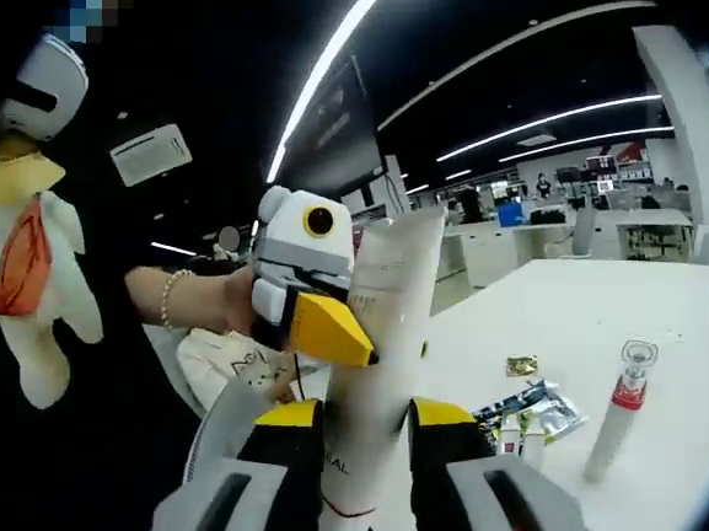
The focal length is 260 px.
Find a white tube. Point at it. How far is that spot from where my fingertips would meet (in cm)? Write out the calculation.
Where the fingertips would meet: at (388, 392), depth ~ 12.8 cm
White tube: at (392, 284), depth ~ 10.5 cm
Forward = object depth - fingertip depth = 10.5 - 12.8 = -2.3 cm
Right of the fingertips ~ -0.1 cm
Down from the fingertips ~ -5.6 cm
Straight-line distance = sqrt(forward**2 + right**2 + down**2) = sqrt((-2.3)**2 + (-0.1)**2 + (-5.6)**2) = 6.1 cm
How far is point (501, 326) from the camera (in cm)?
59.5
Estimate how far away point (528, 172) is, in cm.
490.5
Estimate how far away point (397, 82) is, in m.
2.419
